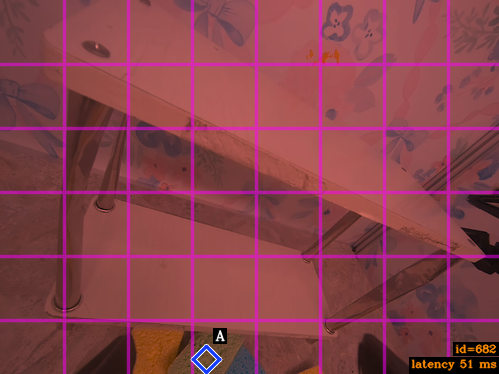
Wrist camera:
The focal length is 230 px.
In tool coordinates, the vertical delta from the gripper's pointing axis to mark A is 0.252 metres down.
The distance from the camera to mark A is 0.350 metres.
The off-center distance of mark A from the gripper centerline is 0.056 metres left.
